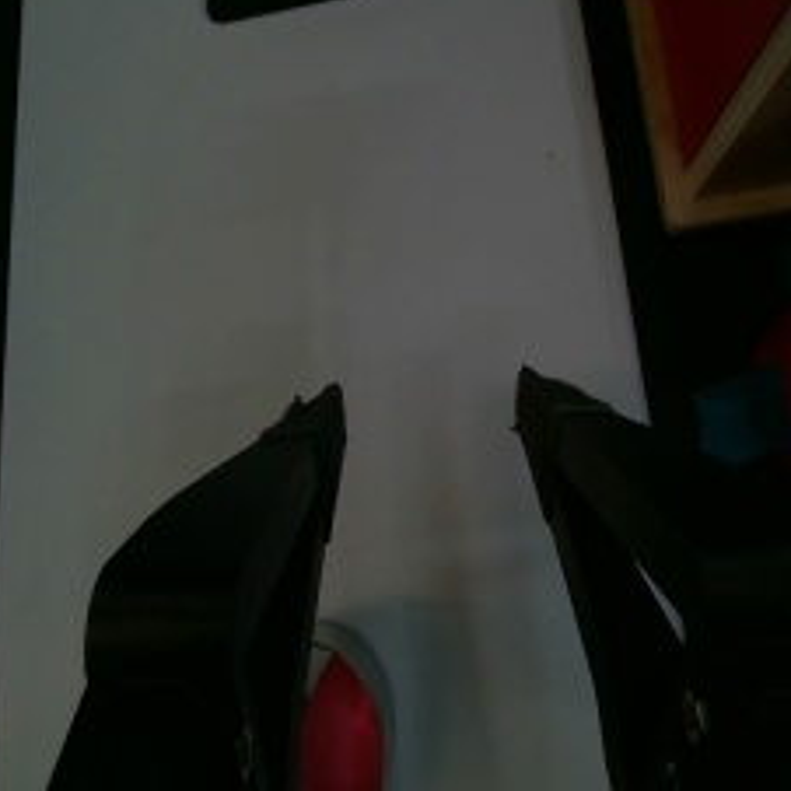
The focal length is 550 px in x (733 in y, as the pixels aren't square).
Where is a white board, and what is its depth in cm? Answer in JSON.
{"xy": [393, 190], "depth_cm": 23.4}
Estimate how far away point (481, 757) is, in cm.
18.8
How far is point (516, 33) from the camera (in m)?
0.243
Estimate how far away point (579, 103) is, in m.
0.233
